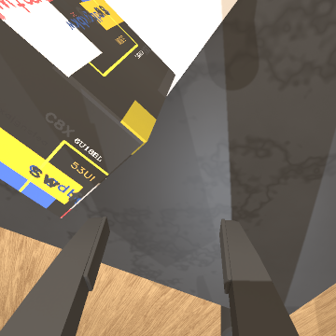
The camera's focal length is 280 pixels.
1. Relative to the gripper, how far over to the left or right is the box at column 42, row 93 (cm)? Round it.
Roughly 4 cm left for the box at column 42, row 93.
